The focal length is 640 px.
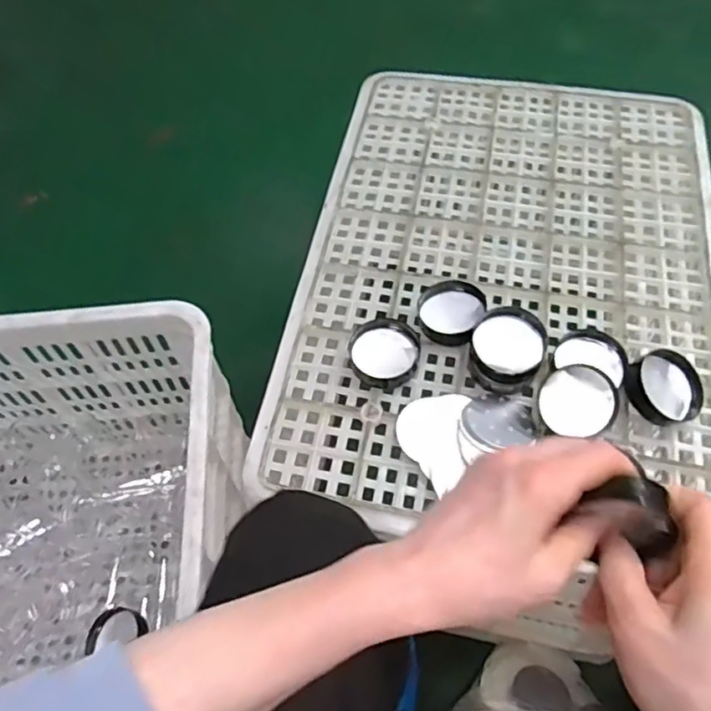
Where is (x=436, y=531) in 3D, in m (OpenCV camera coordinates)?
(0.041, 0.090, 0.326)

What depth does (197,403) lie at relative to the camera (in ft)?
2.002

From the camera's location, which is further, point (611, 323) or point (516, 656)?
point (516, 656)

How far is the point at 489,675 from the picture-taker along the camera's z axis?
71.4 cm

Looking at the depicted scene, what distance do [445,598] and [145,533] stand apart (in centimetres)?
60.7

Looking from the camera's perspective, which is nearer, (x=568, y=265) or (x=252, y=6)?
(x=568, y=265)

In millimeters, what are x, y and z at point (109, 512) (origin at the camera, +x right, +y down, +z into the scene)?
(-318, 202, 817)

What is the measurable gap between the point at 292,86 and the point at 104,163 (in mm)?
661

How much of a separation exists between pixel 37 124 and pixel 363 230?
4.707 ft

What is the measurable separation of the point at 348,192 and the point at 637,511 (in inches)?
18.26

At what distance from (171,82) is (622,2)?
1.357m

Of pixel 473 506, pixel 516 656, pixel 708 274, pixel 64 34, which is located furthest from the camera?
pixel 64 34

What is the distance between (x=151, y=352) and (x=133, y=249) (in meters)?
1.539

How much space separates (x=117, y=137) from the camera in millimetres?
1923

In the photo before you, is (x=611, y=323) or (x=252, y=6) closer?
(x=611, y=323)

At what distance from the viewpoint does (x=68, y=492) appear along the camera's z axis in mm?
861

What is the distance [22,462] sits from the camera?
887mm

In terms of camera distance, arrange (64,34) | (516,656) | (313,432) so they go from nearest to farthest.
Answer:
(313,432), (516,656), (64,34)

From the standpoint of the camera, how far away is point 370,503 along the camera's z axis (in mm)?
526

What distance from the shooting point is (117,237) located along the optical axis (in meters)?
2.050

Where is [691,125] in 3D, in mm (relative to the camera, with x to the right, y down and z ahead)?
(385, -263, 733)

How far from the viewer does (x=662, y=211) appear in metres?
0.676

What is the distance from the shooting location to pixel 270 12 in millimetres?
2064
